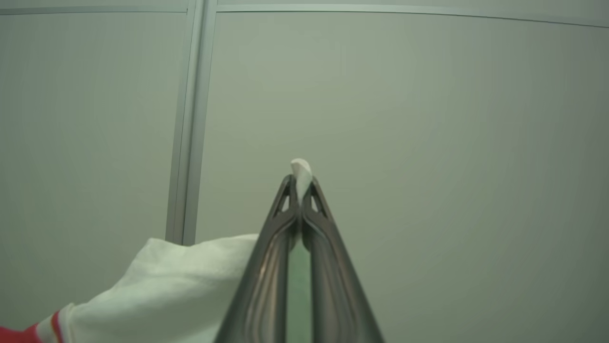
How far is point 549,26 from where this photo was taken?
0.519m

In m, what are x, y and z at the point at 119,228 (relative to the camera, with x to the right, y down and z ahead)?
(-0.427, 0.143, 0.529)

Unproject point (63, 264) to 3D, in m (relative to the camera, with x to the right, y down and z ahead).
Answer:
(-0.569, 0.232, 0.524)

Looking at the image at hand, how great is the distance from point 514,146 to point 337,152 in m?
0.400

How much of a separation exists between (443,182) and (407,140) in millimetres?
122

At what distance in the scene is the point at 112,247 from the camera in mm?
525

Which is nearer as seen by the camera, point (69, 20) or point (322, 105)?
point (322, 105)

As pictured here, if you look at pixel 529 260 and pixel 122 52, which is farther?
pixel 122 52

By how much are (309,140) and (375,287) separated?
14.09 inches

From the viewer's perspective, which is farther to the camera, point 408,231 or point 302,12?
point 302,12

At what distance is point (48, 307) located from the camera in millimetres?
513

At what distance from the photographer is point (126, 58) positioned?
578 millimetres

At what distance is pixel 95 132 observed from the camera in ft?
1.842

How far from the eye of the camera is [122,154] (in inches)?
21.83

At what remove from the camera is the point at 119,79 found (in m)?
0.573

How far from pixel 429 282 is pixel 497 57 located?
538mm

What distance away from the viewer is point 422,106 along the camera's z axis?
1.733 feet
